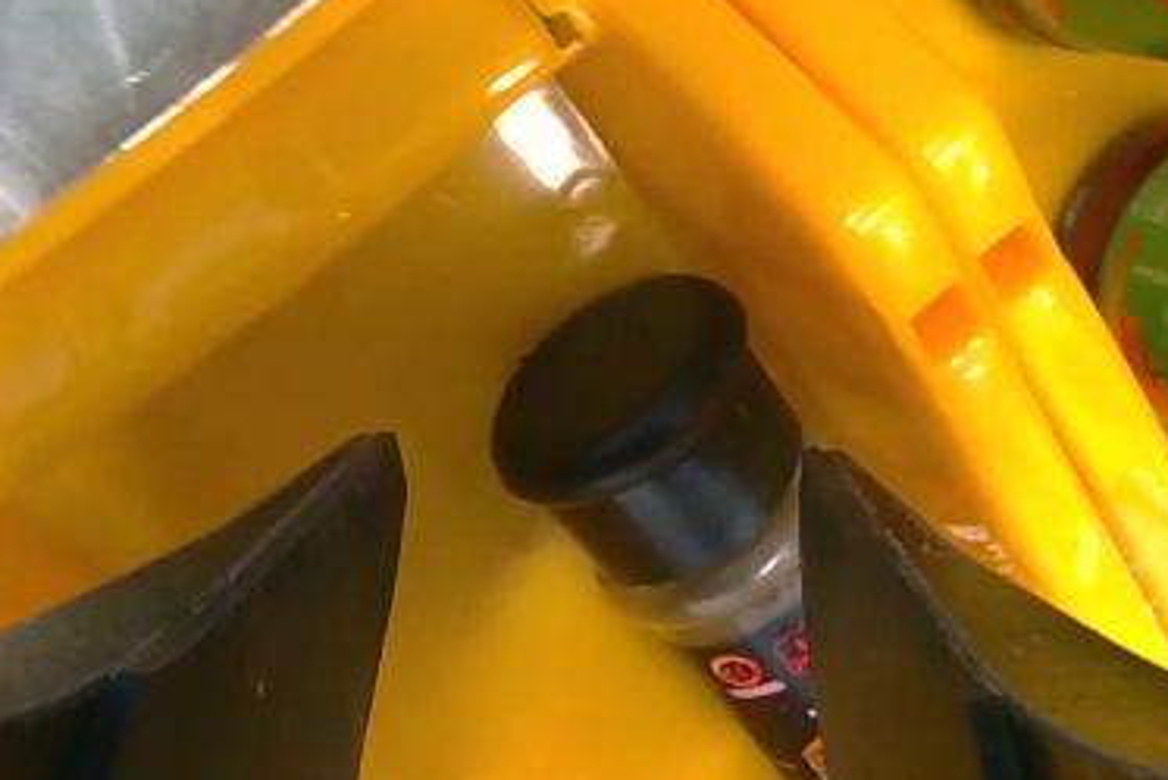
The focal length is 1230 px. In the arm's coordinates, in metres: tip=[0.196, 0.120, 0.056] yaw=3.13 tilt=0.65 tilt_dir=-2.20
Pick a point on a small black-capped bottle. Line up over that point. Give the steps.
Small black-capped bottle: pixel (646, 427)
Where the gripper would land: (552, 414)
Gap right in the picture ≈ 0.009 m
Gap up in the picture ≈ 0.002 m
Picture right, in the arm's axes = (cos(yaw), sin(yaw)) = (cos(3.13), sin(3.13)) = (-1.000, 0.012)
Picture up, in the arm's axes = (-sin(yaw), cos(yaw)) = (-0.012, -1.000)
Move = gap right * picture right + gap up * picture up = 0.009 * (-1.000, 0.012) + 0.002 * (-0.012, -1.000) = (-0.009, -0.002) m
New position = tip + move = (0.196, 0.120) + (-0.009, -0.002) = (0.187, 0.118) m
Distance to move = sqrt((-0.009)^2 + (-0.002)^2) = 0.009 m
Already lined up (within 0.02 m)? 0.009 < 0.02, so yes
